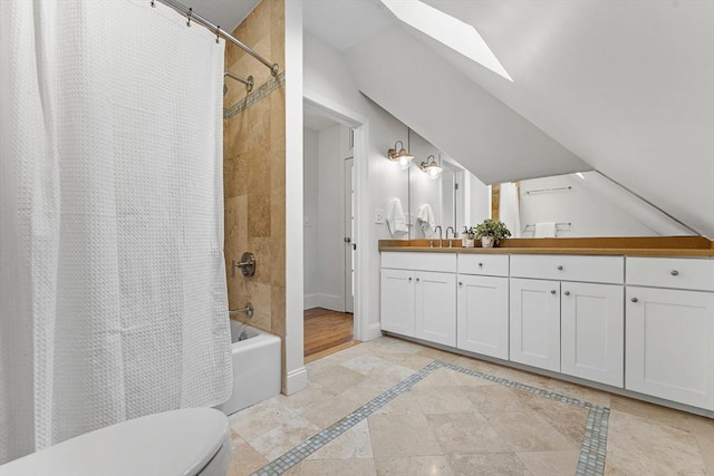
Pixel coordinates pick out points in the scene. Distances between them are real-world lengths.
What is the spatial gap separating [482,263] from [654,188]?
0.99m

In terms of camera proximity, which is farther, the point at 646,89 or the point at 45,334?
the point at 45,334

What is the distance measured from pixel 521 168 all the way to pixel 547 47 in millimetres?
1750

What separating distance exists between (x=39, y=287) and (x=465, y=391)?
195 cm

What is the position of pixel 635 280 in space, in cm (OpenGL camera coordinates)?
(151, -23, -163)

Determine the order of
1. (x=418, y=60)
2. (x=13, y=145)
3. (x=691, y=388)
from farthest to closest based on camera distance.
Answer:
(x=418, y=60)
(x=691, y=388)
(x=13, y=145)

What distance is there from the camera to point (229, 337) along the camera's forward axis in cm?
144

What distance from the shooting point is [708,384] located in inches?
57.3

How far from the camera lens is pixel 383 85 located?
2.53m

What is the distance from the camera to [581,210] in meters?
2.18

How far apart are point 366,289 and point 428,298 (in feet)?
1.81

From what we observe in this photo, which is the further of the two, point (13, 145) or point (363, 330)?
point (363, 330)

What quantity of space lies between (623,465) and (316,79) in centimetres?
275

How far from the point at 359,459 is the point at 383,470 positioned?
107 mm

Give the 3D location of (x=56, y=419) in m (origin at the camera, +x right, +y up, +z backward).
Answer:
(-0.95, -0.57, -0.95)

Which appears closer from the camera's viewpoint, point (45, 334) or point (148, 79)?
point (45, 334)

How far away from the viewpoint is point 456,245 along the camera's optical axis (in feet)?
9.09

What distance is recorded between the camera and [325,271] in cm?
403

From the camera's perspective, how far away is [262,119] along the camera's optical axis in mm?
1906

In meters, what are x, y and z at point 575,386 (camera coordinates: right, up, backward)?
(1.32, -0.90, -1.82)

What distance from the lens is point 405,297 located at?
2607 millimetres

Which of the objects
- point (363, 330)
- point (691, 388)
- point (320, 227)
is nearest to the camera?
point (691, 388)

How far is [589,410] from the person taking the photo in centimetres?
156
